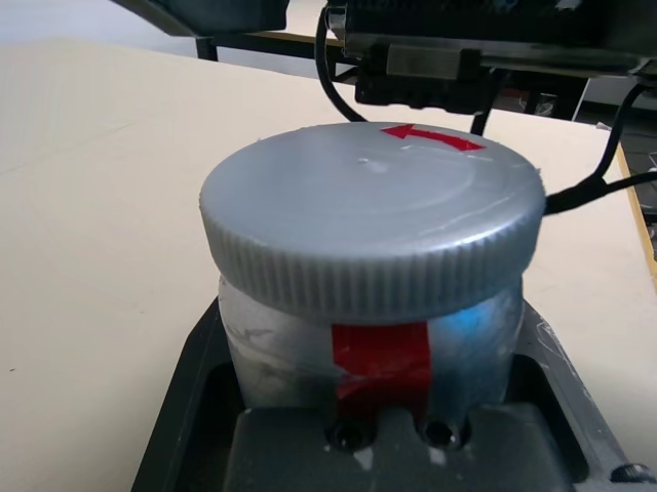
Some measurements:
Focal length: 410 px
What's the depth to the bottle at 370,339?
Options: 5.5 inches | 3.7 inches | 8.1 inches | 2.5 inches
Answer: 2.5 inches
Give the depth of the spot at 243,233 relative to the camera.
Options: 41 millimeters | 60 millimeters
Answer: 60 millimeters
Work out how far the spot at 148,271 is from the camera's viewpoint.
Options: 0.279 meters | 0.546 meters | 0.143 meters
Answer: 0.279 meters
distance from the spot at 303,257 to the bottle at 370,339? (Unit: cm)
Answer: 1.8 centimeters
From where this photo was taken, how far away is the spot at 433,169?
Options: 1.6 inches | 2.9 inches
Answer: 2.9 inches
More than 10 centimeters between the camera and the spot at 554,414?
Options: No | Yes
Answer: No
